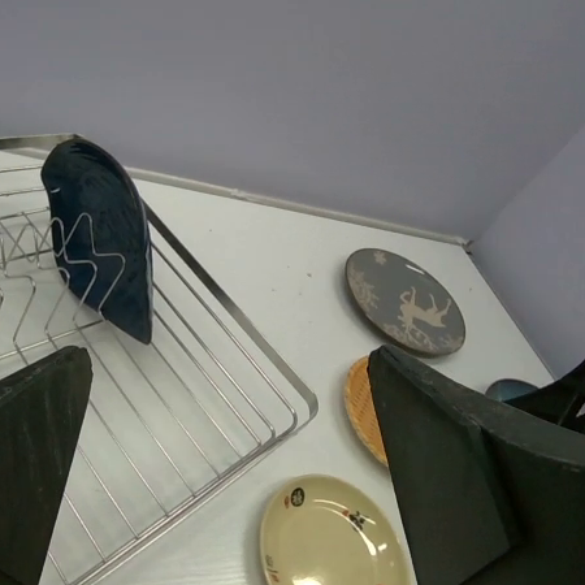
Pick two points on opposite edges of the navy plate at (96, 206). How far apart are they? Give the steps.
Physical size ≈ 17.9 cm
Edges: (83, 140), (116, 325)
Apparent size = √((116 − 83)² + (325 − 140)²) = 188 px
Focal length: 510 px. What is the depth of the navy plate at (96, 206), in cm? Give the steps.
Distance = focal length × physical size / apparent size = 510 × 17.9 / 188 = 48.6 cm
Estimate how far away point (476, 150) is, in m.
0.891
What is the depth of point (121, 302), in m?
0.493
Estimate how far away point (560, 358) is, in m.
0.884
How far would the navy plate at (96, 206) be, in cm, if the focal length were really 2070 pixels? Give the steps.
Distance = focal length × physical size / apparent size = 2070 × 17.9 / 188 = 197.1 cm
